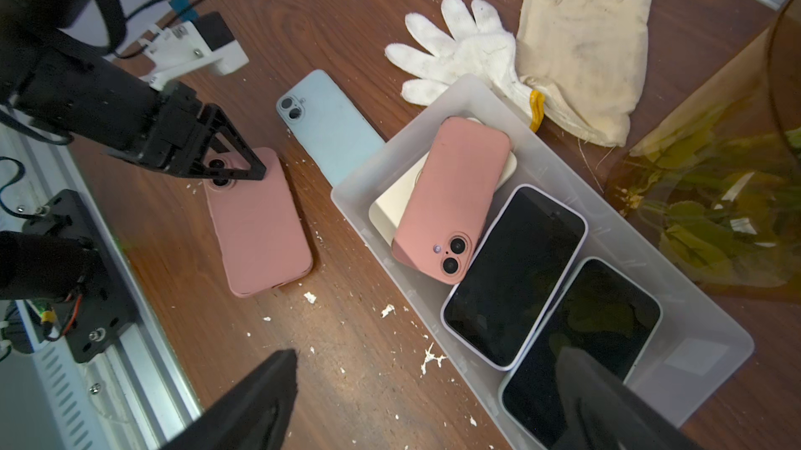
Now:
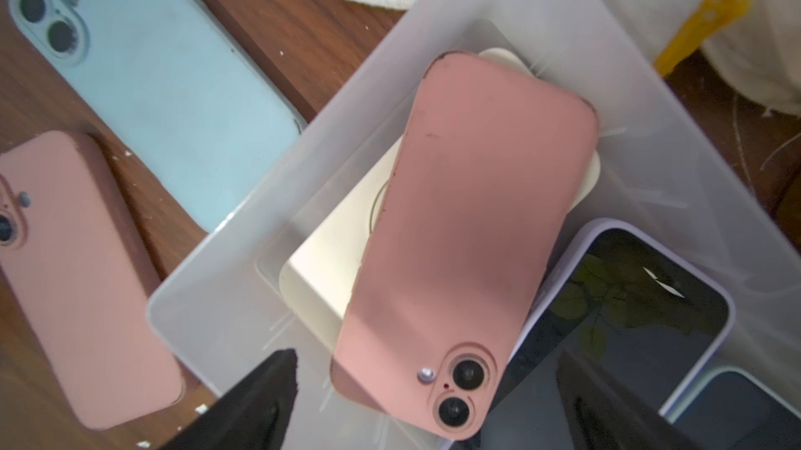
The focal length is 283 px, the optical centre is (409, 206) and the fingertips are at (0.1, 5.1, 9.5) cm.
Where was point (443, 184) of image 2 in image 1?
[445, 163]
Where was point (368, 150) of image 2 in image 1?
[413, 160]
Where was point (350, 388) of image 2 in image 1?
[402, 256]
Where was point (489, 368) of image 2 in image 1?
[467, 242]
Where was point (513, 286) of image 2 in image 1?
[478, 205]
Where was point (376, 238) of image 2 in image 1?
[418, 185]
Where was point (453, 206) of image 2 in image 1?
[449, 171]
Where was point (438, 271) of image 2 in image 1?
[441, 198]
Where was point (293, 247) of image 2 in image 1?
[375, 198]
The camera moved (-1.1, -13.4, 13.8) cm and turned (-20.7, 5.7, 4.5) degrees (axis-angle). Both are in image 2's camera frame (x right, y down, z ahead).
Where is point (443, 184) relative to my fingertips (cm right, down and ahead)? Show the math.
In image 1: (445, 163)
Lens distortion: small
Corrected for the turn = (445, 163) rotated by (20.7, -5.7, -4.5) degrees = (411, 46)
Shift in y = 46 - 184 = -138 px
Pixels from centre = 46 - 206 = -160 px
Depth = (focal length · move down - pixels from centre · move ahead) / shift = (283 · (-13.4) - (-160) · 13.8) / (-138) = (-3792.2 - (-2208)) / (-138) = -1584.2 / (-138) = 11.5 cm
Right of the camera = (x - centre x) · depth / focal length = (443 - 409) · 11.5 / 283 = 1.4 cm
Down from the camera = (y - centre y) · depth / focal length = (184 - 206) · 11.5 / 283 = -0.9 cm
Offset = (right, down, depth) - fingertips = (1.4, -0.9, 11.5) - (0.1, 5.1, 9.5) = (1.3, -6.0, 2.0) cm
Would closing now pinch that exact spot? no
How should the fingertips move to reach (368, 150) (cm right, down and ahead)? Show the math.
In image 1: (413, 160)
Lens distortion: small
Corrected for the turn = (413, 160) rotated by (20.7, -5.7, -4.5) degrees = (374, 44)
Shift in y = 44 - 150 = -106 px
Pixels from centre = 44 - 206 = -162 px
Depth = (focal length · move down - pixels from centre · move ahead) / shift = (283 · (-13.4) - (-162) · 13.8) / (-106) = (-3792.2 - (-2235.6)) / (-106) = -1556.6 / (-106) = 14.7 cm
Right of the camera ≈ -2.1 cm
Down from the camera ≈ -2.7 cm
Offset = (right, down, depth) - fingertips = (-2.1, -2.7, 14.7) - (0.1, 5.1, 9.5) = (-2.2, -7.8, 5.2) cm
Would closing now pinch that exact spot? no
